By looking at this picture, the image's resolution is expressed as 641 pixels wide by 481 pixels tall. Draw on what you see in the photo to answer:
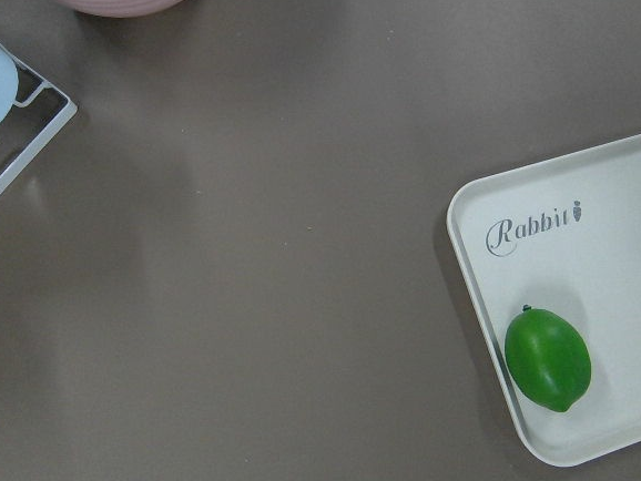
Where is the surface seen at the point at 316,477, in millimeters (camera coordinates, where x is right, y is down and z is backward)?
(-3, 168, -368)

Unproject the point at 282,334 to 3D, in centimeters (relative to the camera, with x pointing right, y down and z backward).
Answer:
(-2.8, 7.0, -38.5)

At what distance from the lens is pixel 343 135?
41.7 cm

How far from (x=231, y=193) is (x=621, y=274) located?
1.038ft

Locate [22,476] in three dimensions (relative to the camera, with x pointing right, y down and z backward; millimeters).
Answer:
(-205, 162, -356)

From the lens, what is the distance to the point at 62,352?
372 mm

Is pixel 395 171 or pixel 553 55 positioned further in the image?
pixel 553 55

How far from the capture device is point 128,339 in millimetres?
377

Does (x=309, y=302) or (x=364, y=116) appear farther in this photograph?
(x=364, y=116)

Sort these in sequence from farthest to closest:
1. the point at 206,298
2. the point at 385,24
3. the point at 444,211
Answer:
the point at 385,24, the point at 444,211, the point at 206,298

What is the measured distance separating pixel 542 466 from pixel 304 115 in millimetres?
323

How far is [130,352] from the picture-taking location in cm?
37.5

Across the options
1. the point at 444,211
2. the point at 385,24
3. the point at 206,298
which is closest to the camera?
the point at 206,298

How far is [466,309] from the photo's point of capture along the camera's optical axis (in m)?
0.397

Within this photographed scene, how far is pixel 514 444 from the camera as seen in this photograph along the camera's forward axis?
381 millimetres

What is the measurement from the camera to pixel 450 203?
40.0 cm

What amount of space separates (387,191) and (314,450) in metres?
0.203

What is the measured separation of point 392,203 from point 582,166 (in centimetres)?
16.4

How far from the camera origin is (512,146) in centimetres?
42.5

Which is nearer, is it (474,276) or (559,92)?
(474,276)

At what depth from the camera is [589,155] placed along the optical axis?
1.386 feet

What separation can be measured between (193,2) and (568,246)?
0.367 meters

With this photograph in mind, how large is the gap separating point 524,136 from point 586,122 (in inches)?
2.26
